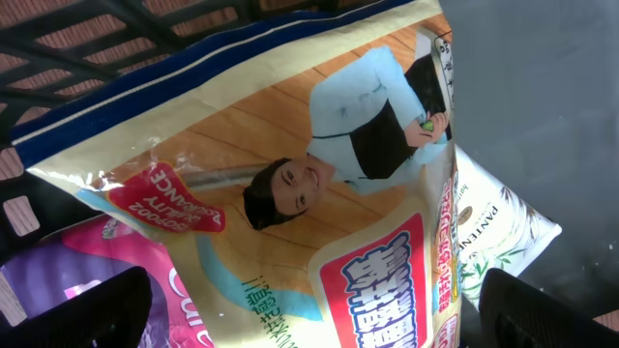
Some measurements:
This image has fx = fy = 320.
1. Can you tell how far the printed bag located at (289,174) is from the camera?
8.8 cm
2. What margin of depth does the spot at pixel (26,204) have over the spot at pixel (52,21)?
6.9 cm
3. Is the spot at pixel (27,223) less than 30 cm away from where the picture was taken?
yes
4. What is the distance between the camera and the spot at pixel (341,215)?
9.5 cm
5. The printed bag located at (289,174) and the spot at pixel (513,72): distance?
17.7 cm
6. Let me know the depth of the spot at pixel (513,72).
19.0 cm
